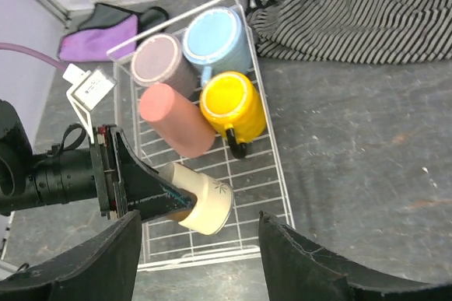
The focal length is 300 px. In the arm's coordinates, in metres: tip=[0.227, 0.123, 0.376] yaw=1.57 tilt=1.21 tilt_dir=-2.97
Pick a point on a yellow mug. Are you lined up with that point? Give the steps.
Yellow mug: pixel (231, 106)
Going straight down, the gripper lands at: (301, 256)
Error right in the image ≈ -0.059 m
Error up in the image ≈ 0.203 m
Image right, in the arm's axes = (cos(yaw), sin(yaw)) = (cos(1.57), sin(1.57)) = (0.001, 1.000)
Image up, in the arm's axes = (-sin(yaw), cos(yaw)) = (-1.000, 0.001)
Move = error right × image right + error up × image up = -0.059 × (0.001, 1.000) + 0.203 × (-1.000, 0.001) = (-0.203, -0.059) m
Goal = tip + move = (0.227, 0.123) + (-0.203, -0.059) = (0.024, 0.064) m
Length of the move = √((-0.203)² + (-0.059)²) = 0.211 m
Lined up (within 0.02 m)? 0.211 ≥ 0.02, so no
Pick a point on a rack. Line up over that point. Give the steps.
Rack: pixel (170, 246)
Going straight down, the gripper lands at: (301, 256)
Error right in the image ≈ -0.234 m
Error up in the image ≈ 0.025 m
Image right, in the arm's axes = (cos(yaw), sin(yaw)) = (cos(1.57), sin(1.57)) = (0.001, 1.000)
Image up, in the arm's axes = (-sin(yaw), cos(yaw)) = (-1.000, 0.001)
Move = error right × image right + error up × image up = -0.234 × (0.001, 1.000) + 0.025 × (-1.000, 0.001) = (-0.025, -0.234) m
Goal = tip + move = (0.227, 0.123) + (-0.025, -0.234) = (0.202, -0.111) m
Length of the move = √((-0.025)² + (-0.234)²) = 0.235 m
Already lined up (within 0.02 m)? 0.235 ≥ 0.02, so no
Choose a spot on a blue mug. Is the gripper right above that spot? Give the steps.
Blue mug: pixel (215, 47)
Going straight down, the gripper lands at: (301, 256)
Error right in the image ≈ -0.080 m
Error up in the image ≈ 0.311 m
Image right, in the arm's axes = (cos(yaw), sin(yaw)) = (cos(1.57), sin(1.57)) = (0.001, 1.000)
Image up, in the arm's axes = (-sin(yaw), cos(yaw)) = (-1.000, 0.001)
Move = error right × image right + error up × image up = -0.080 × (0.001, 1.000) + 0.311 × (-1.000, 0.001) = (-0.311, -0.080) m
Goal = tip + move = (0.227, 0.123) + (-0.311, -0.080) = (-0.084, 0.043) m
Length of the move = √((-0.311)² + (-0.080)²) = 0.321 m
Lined up (within 0.02 m)? 0.321 ≥ 0.02, so no
